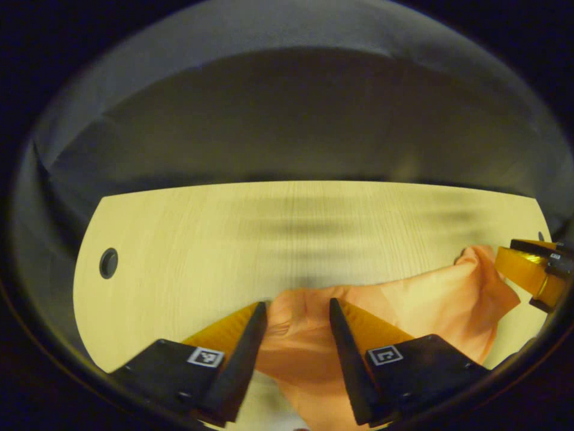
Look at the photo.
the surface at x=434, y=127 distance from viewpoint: 0.18 m.
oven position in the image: No oven visible.
